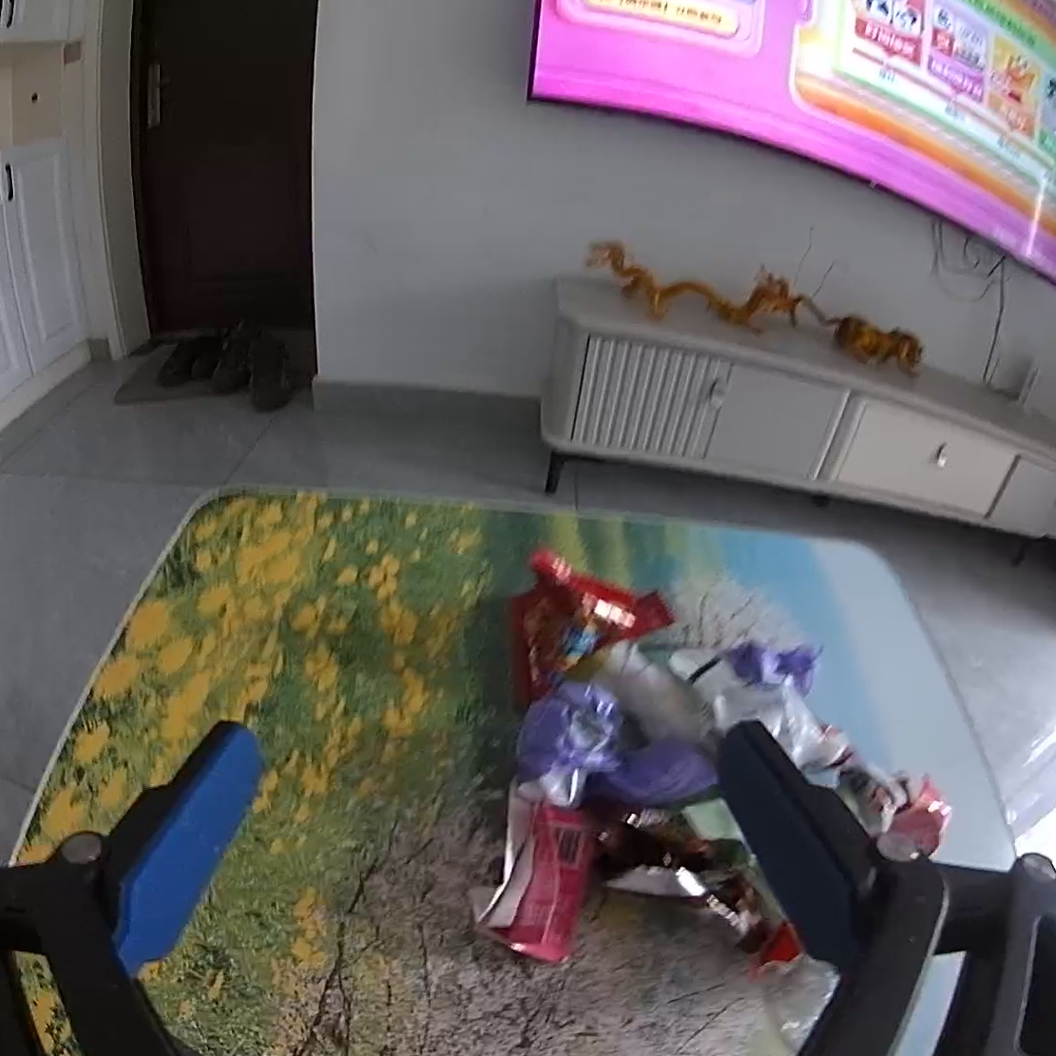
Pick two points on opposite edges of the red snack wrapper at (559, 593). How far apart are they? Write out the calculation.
Real size ≈ 6.0 cm
Endpoints: (536, 553), (593, 653)
Size in pixels = √((593 − 536)² + (653 − 553)²) = 115 px
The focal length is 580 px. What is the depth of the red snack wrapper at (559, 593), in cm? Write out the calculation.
Depth = focal length × real size / size in pixels = 580 × 6.0 / 115 = 30.3 cm
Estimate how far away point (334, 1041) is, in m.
0.168
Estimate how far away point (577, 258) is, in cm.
117.9
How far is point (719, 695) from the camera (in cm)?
26.2
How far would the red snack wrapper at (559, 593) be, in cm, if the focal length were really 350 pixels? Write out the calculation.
Depth = focal length × real size / size in pixels = 350 × 6.0 / 115 = 18.3 cm
